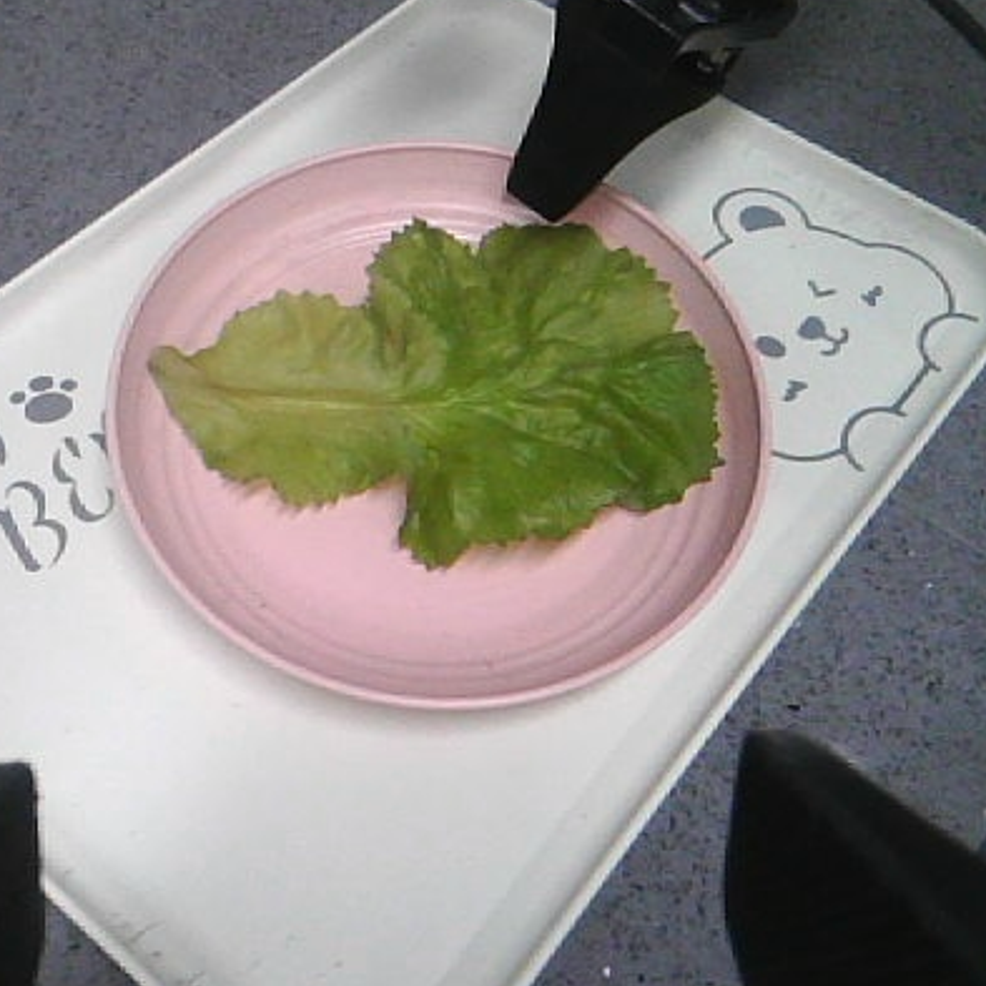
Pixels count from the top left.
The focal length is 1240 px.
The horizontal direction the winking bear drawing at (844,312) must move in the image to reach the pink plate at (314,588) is left.
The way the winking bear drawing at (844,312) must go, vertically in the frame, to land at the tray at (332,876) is down.
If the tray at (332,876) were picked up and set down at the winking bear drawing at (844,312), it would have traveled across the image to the right.
